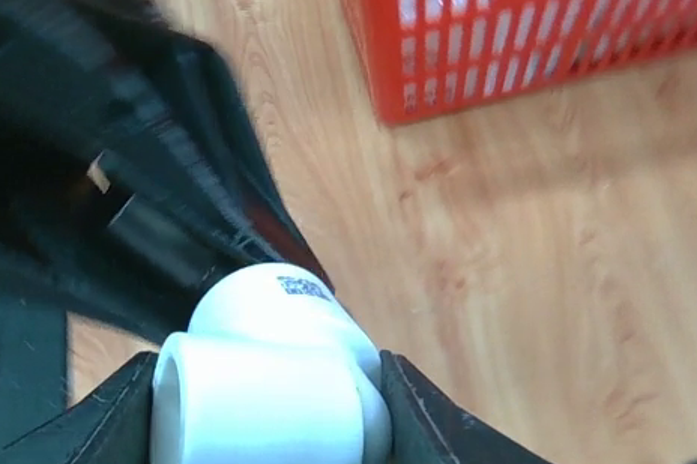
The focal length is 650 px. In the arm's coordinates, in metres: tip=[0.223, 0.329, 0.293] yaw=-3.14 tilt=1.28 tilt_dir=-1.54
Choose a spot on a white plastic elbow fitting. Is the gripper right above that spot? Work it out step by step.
White plastic elbow fitting: at (268, 406)
Spot straight below the gripper: (242, 368)
Gap right in the image ≈ 0.011 m
Gap up in the image ≈ -0.016 m
Image right, in the arm's axes = (cos(yaw), sin(yaw)) = (cos(-3.14), sin(-3.14)) = (-1.000, -0.002)
Image up, in the arm's axes = (-sin(yaw), cos(yaw)) = (0.002, -1.000)
Move = gap right * image right + gap up * image up = 0.011 * (-1.000, -0.002) + (-0.016) * (0.002, -1.000) = (-0.011, 0.016) m
Goal = tip + move = (0.223, 0.329) + (-0.011, 0.016) = (0.212, 0.345) m
Distance to move = sqrt((-0.011)^2 + 0.016^2) = 0.019 m
Lined up (within 0.02 m)? 0.019 < 0.02, so yes
